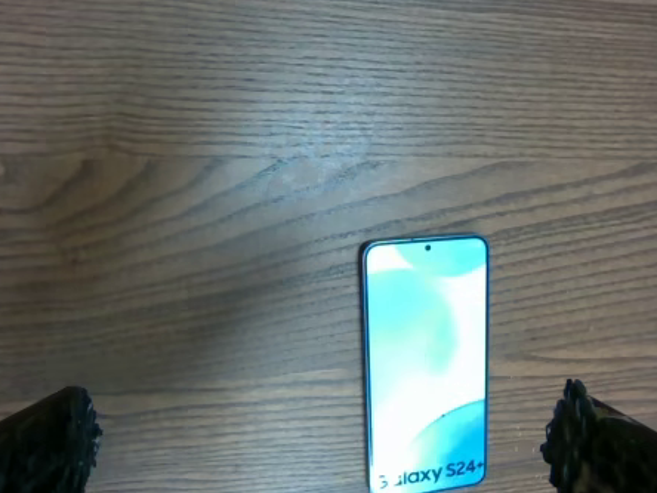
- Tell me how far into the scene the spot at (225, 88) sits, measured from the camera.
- 24.4cm.
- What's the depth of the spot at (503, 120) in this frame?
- 27.7cm.
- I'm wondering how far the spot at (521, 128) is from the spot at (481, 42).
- 5.4cm.
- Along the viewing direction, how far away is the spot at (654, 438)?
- 7.2cm.
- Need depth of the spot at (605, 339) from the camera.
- 31.4cm.
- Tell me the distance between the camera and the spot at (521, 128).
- 28.0cm.
